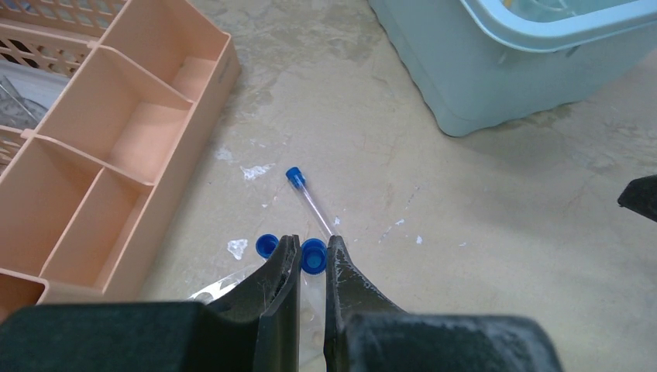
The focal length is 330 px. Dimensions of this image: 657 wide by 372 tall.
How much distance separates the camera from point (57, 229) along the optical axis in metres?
0.236

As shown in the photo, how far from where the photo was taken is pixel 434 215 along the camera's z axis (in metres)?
0.290

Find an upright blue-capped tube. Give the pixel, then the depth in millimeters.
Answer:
(314, 256), 140 millimeters

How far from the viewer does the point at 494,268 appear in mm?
273

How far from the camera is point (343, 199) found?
294 mm

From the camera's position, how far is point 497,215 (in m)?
0.292

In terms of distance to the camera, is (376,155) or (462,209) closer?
(462,209)

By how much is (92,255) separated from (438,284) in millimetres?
261

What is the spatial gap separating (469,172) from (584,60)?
0.119 metres

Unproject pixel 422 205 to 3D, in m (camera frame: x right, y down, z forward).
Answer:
(0.079, 0.015, 0.294)

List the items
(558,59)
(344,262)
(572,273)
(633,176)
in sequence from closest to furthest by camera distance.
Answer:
1. (344,262)
2. (558,59)
3. (572,273)
4. (633,176)

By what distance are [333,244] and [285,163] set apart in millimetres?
186

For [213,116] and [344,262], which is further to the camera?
[213,116]

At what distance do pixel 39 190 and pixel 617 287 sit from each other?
437 millimetres

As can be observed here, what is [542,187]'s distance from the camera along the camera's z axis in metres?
0.305

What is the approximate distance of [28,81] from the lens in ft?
0.896

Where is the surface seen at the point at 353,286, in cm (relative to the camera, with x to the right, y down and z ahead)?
(0.5, 2.6, 8.9)

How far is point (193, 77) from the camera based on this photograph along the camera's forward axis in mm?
341
